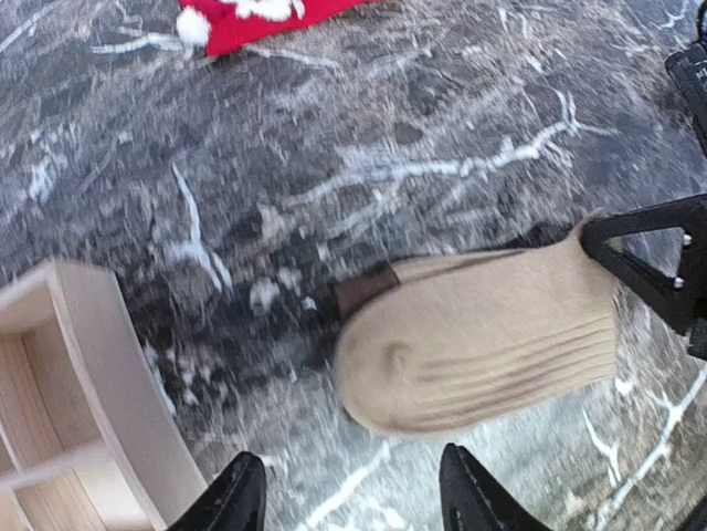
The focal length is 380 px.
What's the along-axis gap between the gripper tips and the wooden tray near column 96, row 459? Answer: ~11 millimetres
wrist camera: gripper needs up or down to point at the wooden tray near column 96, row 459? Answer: down
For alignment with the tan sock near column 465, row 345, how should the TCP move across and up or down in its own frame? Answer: right: 56 millimetres; down: 21 millimetres
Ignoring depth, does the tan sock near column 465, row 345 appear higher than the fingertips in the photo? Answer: yes
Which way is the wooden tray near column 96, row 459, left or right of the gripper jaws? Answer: left
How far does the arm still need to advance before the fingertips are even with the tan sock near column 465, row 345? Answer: ~82 millimetres
